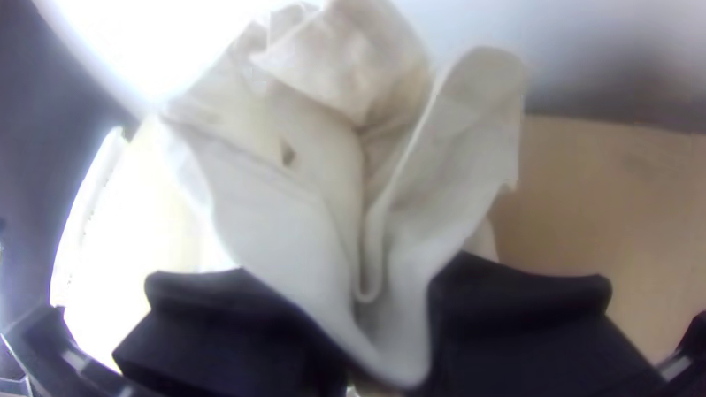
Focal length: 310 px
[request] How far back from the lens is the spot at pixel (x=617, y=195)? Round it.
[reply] Approximately 0.17 m.
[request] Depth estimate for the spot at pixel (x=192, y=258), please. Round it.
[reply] About 0.32 m from the camera.
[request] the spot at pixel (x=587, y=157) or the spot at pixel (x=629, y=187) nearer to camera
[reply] The spot at pixel (x=629, y=187).
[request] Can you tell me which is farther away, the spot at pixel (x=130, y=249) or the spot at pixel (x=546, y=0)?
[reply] The spot at pixel (x=130, y=249).
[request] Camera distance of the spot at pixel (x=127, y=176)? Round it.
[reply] Estimated at 0.51 m.
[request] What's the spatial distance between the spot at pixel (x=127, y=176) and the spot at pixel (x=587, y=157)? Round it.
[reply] Close to 0.74 m.
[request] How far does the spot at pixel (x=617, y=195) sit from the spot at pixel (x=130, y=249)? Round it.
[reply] Looks like 0.62 m.
